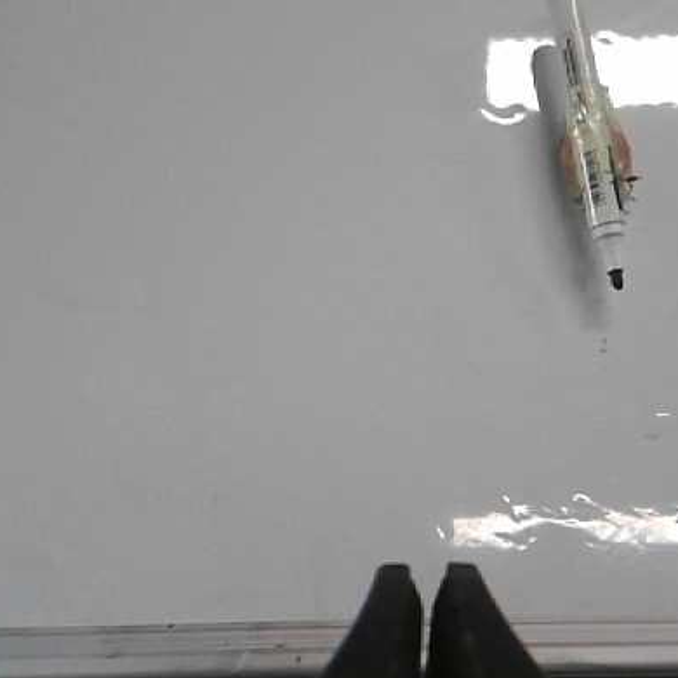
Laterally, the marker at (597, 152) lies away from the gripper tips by 7 cm to the right.
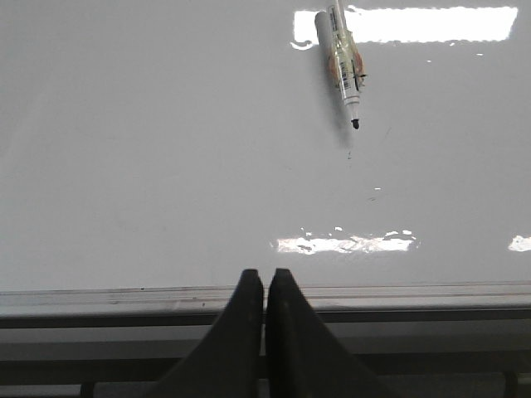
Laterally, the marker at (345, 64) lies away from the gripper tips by 7 cm to the right.
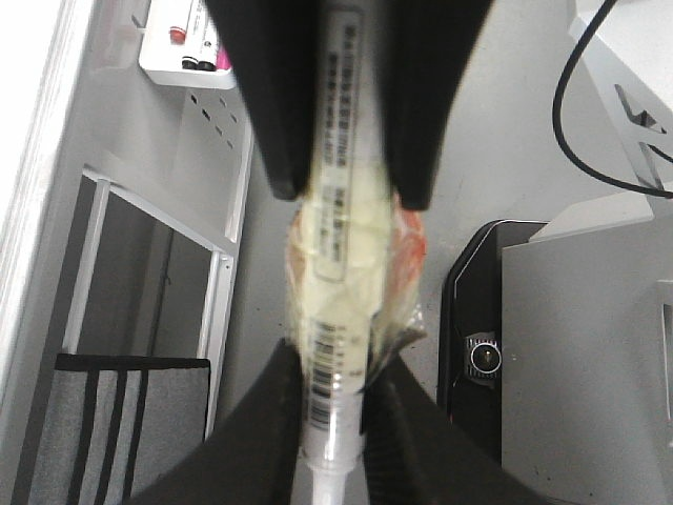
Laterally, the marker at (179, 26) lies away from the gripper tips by 14 cm to the left.
